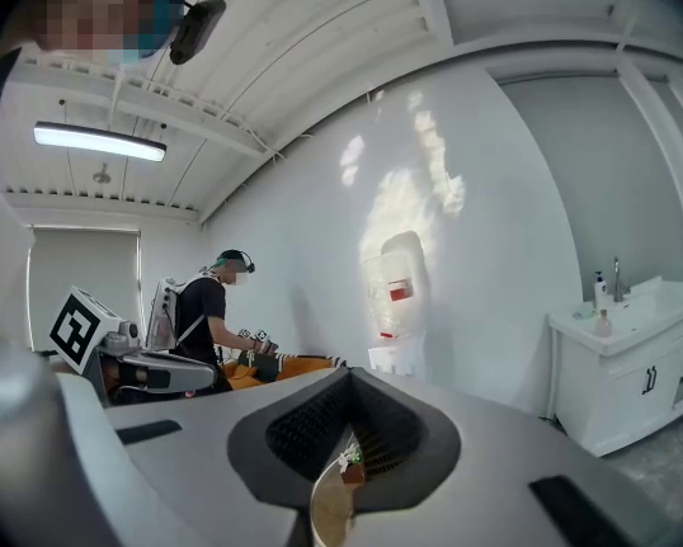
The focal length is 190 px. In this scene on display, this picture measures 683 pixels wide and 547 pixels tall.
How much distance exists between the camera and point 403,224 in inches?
47.51

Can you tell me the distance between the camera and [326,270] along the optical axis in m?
1.548

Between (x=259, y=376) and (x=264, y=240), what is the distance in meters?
1.511

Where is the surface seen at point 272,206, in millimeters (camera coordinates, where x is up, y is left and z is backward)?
(713, 740, -1934)

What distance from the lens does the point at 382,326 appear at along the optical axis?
1.029m

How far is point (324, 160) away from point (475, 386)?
2087mm

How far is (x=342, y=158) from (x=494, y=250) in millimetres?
1329

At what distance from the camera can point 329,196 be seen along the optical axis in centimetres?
153.3

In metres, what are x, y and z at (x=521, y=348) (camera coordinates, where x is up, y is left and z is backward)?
(-0.440, -1.042, -0.803)

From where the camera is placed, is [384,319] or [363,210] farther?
[363,210]

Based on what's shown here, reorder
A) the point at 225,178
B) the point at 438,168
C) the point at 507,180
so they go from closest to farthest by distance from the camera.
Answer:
the point at 507,180 → the point at 438,168 → the point at 225,178

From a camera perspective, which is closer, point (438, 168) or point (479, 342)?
point (479, 342)

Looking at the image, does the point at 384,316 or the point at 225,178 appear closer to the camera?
the point at 384,316

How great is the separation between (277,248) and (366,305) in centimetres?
108.9

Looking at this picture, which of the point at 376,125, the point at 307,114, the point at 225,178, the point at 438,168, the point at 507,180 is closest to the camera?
the point at 507,180

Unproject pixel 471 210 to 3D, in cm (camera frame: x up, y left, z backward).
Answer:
(38.5, -77.1, -96.7)

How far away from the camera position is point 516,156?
78.8cm

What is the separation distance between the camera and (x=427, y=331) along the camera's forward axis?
1.124m

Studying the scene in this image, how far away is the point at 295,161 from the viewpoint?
175.4cm

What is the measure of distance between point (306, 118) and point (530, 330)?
2.347 meters

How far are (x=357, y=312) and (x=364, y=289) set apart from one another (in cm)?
18.6

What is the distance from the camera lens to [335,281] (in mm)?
1502

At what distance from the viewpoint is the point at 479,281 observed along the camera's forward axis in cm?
95.4
